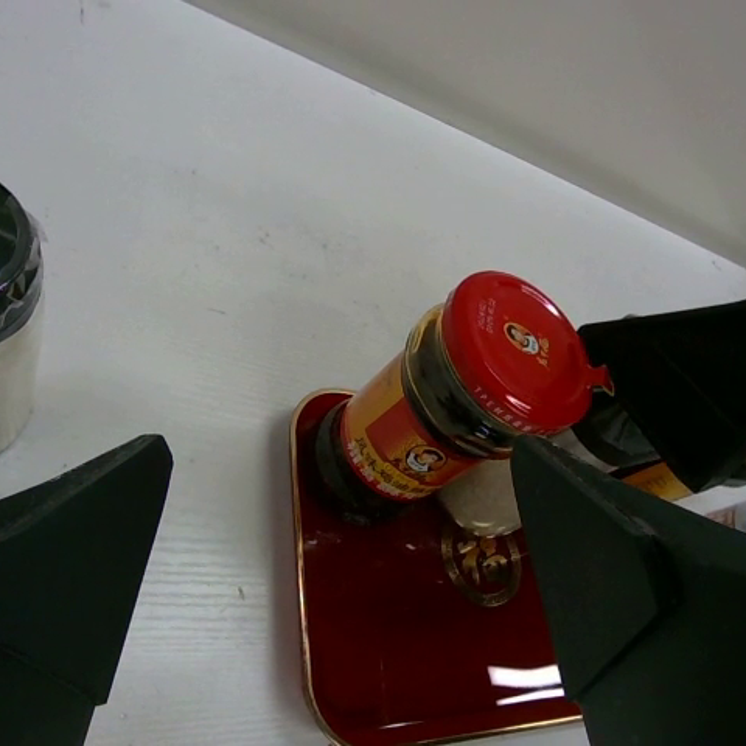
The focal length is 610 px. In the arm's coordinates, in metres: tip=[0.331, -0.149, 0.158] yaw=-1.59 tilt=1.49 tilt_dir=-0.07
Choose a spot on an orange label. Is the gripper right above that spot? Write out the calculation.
Orange label: pixel (386, 431)
Going straight down, the gripper lands at: (175, 590)
Gap right in the picture ~ 0.056 m
Gap up in the picture ~ 0.053 m
Picture right, in the arm's axes = (cos(yaw), sin(yaw)) = (cos(-1.59), sin(-1.59)) = (-0.019, -1.000)
Picture up, in the arm's axes = (-sin(yaw), cos(yaw)) = (1.000, -0.019)
Move = gap right * picture right + gap up * picture up = 0.056 * (-0.019, -1.000) + 0.053 * (1.000, -0.019) = (0.052, -0.057) m
Target = tip + move = (0.331, -0.149) + (0.052, -0.057) = (0.383, -0.206) m
Distance to move = sqrt(0.052**2 + (-0.057)**2) = 0.077 m
Lined up (within 0.02 m)? 0.077 >= 0.02, so no
